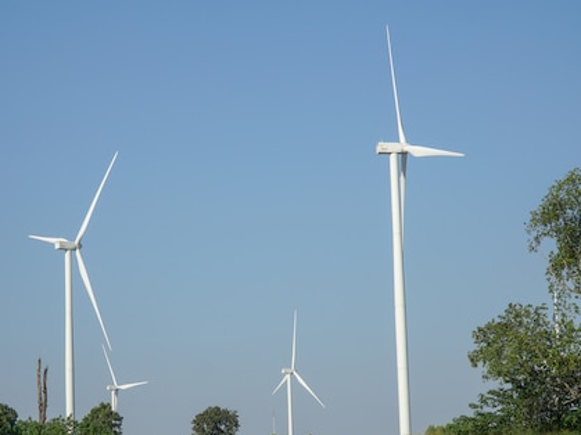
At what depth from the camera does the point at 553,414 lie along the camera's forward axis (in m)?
49.9

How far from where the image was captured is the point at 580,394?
162 ft

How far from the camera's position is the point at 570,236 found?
50872 millimetres

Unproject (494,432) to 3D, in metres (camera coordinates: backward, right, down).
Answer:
(-49.68, 8.18, 8.66)

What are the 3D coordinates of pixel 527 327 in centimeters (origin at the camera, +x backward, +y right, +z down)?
(-4892, 935, 435)

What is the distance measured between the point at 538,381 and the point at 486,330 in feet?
9.46

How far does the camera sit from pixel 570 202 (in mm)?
51074

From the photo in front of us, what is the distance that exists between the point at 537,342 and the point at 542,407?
301 cm

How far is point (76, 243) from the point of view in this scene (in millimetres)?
69602

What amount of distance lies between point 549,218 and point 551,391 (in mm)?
7130

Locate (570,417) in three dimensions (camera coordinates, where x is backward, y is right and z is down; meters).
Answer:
(-48.98, 11.06, 7.92)

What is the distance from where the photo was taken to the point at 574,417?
161 feet

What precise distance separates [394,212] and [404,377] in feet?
23.4

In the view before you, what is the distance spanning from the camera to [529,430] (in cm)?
4882

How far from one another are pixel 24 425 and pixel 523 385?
26676 mm

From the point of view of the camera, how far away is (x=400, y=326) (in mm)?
49836

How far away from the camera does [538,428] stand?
4937 cm

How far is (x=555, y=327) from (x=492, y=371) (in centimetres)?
302
